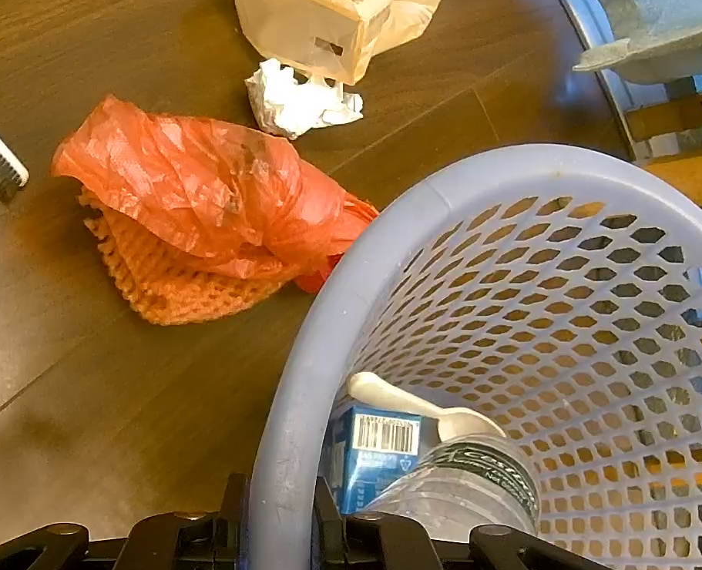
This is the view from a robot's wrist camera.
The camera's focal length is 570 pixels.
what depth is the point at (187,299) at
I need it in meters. 0.256
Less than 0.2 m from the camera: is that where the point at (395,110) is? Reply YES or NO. NO
